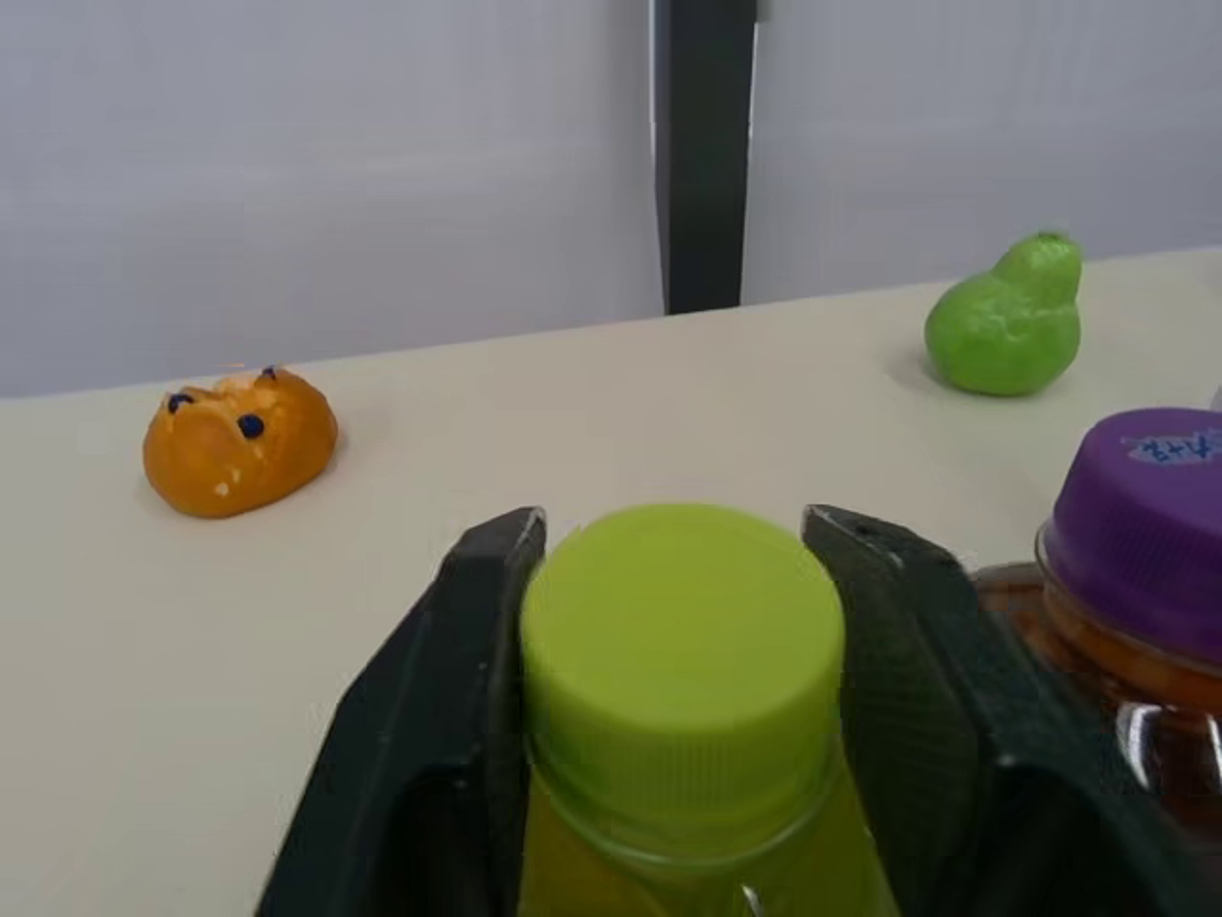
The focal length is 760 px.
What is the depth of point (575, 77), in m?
0.577
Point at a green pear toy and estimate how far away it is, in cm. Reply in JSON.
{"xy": [1003, 319], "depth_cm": 38.4}
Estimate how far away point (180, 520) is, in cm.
34.2
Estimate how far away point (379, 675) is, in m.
0.065
